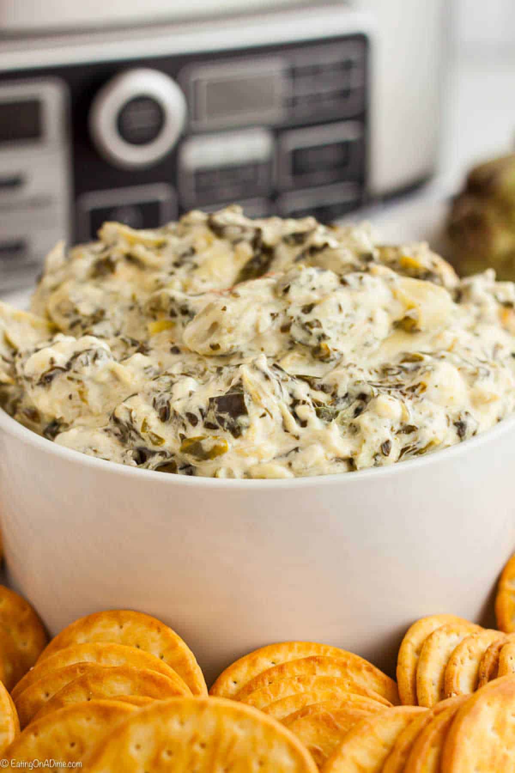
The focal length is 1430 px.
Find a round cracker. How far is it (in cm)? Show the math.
Position in the image: (268, 661)
Opposite edges: (209, 691), (343, 649)
Span in the image = √((343 − 209)² + (691 − 649)²) = 140 px
Physical span ≈ 3.7 cm
Distance = focal length × physical span / span in the image = 1430 × 3.7 / 140 = 37.8 cm
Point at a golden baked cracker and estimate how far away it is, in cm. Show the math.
Position in the image: (97, 658)
Opposite edges: (19, 682), (173, 669)
Span in the image = √((173 − 19)² + (682 − 669)²) = 155 px
Physical span ≈ 4.0 cm
Distance = focal length × physical span / span in the image = 1430 × 4.0 / 155 = 36.9 cm
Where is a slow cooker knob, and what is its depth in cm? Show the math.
Position in the image: (137, 117)
Opposite edges: (107, 159), (168, 76)
Span in the image = √((168 − 107)² + (159 − 76)²) = 103 px
Physical span ≈ 4.2 cm
Distance = focal length × physical span / span in the image = 1430 × 4.2 / 103 = 58.3 cm
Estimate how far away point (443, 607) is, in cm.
39.1
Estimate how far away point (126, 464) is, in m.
0.368
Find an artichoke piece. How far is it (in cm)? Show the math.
Position in the image: (204, 447)
Opposite edges: (180, 447), (228, 447)
Span in the image = 228 − 180 = 48 px
Physical span ≈ 1.2 cm
Distance = focal length × physical span / span in the image = 1430 × 1.2 / 48 = 35.8 cm
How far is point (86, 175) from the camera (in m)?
0.595
